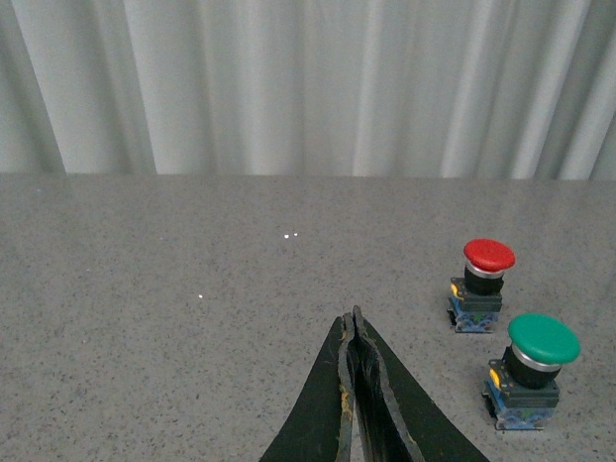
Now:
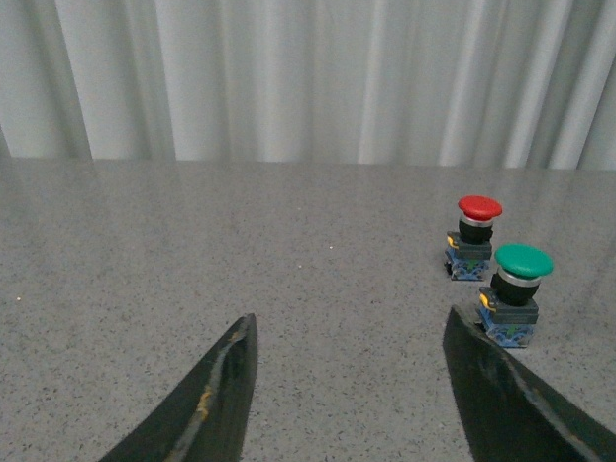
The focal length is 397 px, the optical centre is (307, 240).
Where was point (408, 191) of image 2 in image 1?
[407, 211]
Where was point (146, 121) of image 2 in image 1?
[122, 132]
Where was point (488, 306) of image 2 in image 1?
[500, 387]
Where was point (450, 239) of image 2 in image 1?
[454, 287]
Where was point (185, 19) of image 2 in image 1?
[159, 21]
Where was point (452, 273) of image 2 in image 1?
[456, 324]
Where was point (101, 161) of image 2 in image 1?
[75, 176]
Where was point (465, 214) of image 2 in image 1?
[473, 264]
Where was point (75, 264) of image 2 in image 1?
[32, 315]
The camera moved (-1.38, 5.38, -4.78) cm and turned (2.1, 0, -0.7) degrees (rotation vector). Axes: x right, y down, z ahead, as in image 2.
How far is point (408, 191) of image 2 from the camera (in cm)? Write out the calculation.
Same point in image 1: (407, 211)
Lens distortion: small
Without the rotation = (407, 211) rotated by (-2.1, 0, 0.7) degrees = (407, 227)
Shift in y = 227 - 191 = 36 px
Pixels from centre = 227 - 240 = -13 px
Depth = (focal length * move down - pixels from centre * move ahead) / shift = (397 * 5.38 - (-13) * (-4.78)) / 36 = (2135.86 - 62.14) / 36 = 2073.72 / 36 = 57.6 cm
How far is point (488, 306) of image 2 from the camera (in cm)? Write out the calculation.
Same point in image 1: (500, 387)
Lens distortion: small
Without the rotation = (500, 387) rotated by (-2.1, 0, 0.7) degrees = (501, 406)
Shift in y = 406 - 306 = 100 px
Pixels from centre = 406 - 240 = 166 px
Depth = (focal length * move down - pixels from centre * move ahead) / shift = (397 * 5.38 - 166 * (-4.78)) / 100 = (2135.86 - (-793.48)) / 100 = 2929.34 / 100 = 29.3 cm
